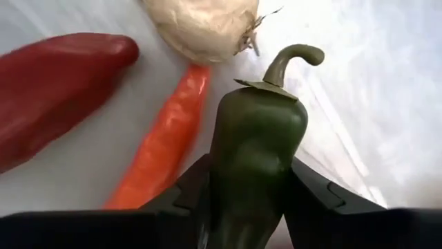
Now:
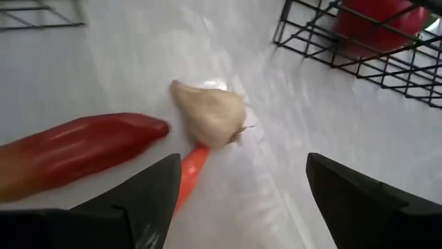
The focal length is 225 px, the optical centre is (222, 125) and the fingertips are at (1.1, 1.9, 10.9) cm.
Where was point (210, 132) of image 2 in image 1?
[197, 40]
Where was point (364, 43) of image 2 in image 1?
out of view
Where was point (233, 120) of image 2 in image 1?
[238, 5]
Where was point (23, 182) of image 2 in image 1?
out of view
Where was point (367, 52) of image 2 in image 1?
out of view
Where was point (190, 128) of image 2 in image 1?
[167, 40]
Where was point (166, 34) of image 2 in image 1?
out of view
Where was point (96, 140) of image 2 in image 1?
[29, 93]
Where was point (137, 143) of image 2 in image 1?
[98, 81]
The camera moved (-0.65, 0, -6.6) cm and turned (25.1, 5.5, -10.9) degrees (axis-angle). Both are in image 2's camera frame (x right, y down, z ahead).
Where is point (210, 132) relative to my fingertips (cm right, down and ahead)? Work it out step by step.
Same point in image 1: (197, 40)
Lens distortion: small
Corrected for the turn = (197, 40) rotated by (-25.1, -5.5, 10.9) degrees = (184, 136)
Shift in x = 184 − 210 = -26 px
Pixels from centre = 184 − 222 = -38 px
Depth = (focal length × move right − pixels from centre × move ahead) ÷ shift = (225 × (-0.65) − (-38) × (-6.6)) ÷ (-26) = (-146.25 − 250.8) ÷ (-26) = -397.05 ÷ (-26) = 15.3 cm
Right of the camera = (x − centre x) × depth ÷ focal length = (210 − 222) × 15.3 ÷ 225 = -0.8 cm
Down from the camera = (y − centre y) × depth ÷ focal length = (132 − 125) × 15.3 ÷ 225 = 0.5 cm
Offset = (right, down, depth) − fingertips = (-0.8, 0.5, 15.3) − (1.1, 1.9, 10.9) = (-1.9, -1.4, 4.4) cm
If I closed now, would that point be between the fingertips? no
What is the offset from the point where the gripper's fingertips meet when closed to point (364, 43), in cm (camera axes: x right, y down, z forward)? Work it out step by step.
Same point in image 1: out of view, so can't triangulate
Depth ≈ 19.2 cm
Right of the camera ≈ 12.3 cm
Down from the camera ≈ -7.1 cm
Offset = (right, down, depth) − fingertips = (12.3, -7.1, 19.2) − (1.1, 1.9, 10.9) = (11.2, -9.0, 8.3) cm
If I closed now, would that point be between the fingertips? no
